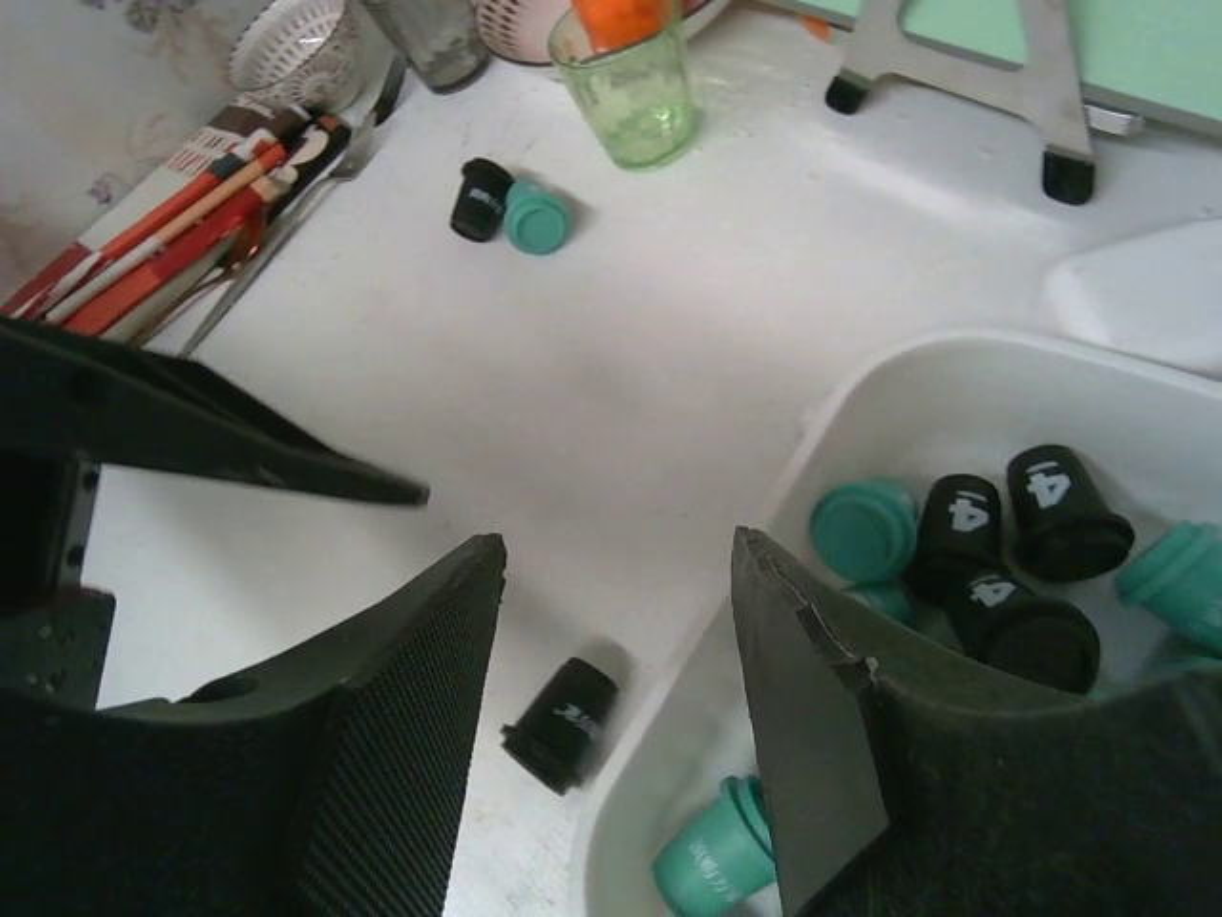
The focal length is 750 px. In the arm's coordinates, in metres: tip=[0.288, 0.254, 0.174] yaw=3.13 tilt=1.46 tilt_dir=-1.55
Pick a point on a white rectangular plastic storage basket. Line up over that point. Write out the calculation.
White rectangular plastic storage basket: pixel (948, 402)
Spot straight below the gripper: (735, 728)
Gap right in the picture ≈ 0.094 m
Gap up in the picture ≈ 0.100 m
Picture right, in the arm's axes = (cos(yaw), sin(yaw)) = (cos(3.13), sin(3.13)) = (-1.000, 0.012)
Picture up, in the arm's axes = (-sin(yaw), cos(yaw)) = (-0.012, -1.000)
Move = gap right · picture right + gap up · picture up = 0.094 · (-1.000, 0.012) + 0.100 · (-0.012, -1.000) = (-0.095, -0.099) m
Target = tip + move = (0.288, 0.254) + (-0.095, -0.099) = (0.193, 0.155) m
Length of the move = √((-0.095)² + (-0.099)²) = 0.137 m
Already lined up (within 0.02 m)? 0.137 ≥ 0.02, so no
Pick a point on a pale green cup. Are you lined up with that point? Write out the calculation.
Pale green cup: pixel (631, 90)
Spot straight below the gripper: (735, 728)
Gap right in the picture ≈ -0.016 m
Gap up in the picture ≈ 0.319 m
Picture right, in the arm's axes = (cos(yaw), sin(yaw)) = (cos(3.13), sin(3.13)) = (-1.000, 0.012)
Picture up, in the arm's axes = (-sin(yaw), cos(yaw)) = (-0.012, -1.000)
Move = gap right · picture right + gap up · picture up = -0.016 · (-1.000, 0.012) + 0.319 · (-0.012, -1.000) = (0.012, -0.319) m
Target = tip + move = (0.288, 0.254) + (0.012, -0.319) = (0.300, -0.065) m
Length of the move = √(0.012² + (-0.319)²) = 0.319 m
Lined up (within 0.02 m)? 0.319 ≥ 0.02, so no
